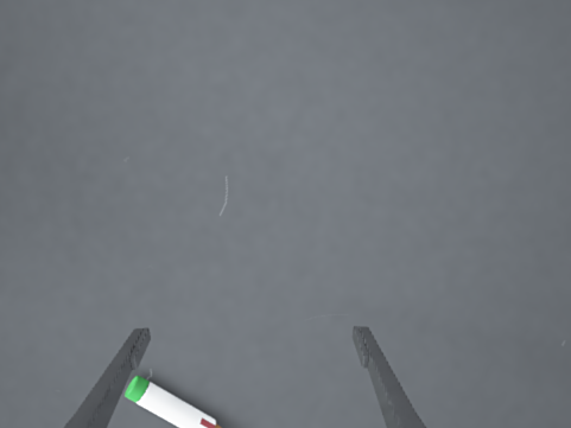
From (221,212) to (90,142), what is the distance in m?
0.084

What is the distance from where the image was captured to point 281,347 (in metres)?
0.238

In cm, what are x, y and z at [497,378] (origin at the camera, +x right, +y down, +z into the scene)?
(15.4, 12.1, 25.3)

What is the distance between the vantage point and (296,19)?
15.8 centimetres

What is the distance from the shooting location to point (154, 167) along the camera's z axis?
0.604 ft

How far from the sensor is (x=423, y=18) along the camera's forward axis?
16.0 cm

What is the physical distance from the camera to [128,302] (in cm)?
22.0

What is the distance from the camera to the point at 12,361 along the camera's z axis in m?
0.238

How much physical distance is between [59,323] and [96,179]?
0.117 meters

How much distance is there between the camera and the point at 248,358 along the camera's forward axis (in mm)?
241

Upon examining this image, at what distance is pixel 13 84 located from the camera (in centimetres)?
16.4

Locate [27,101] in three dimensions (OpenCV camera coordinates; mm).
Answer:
(-141, -61, 168)
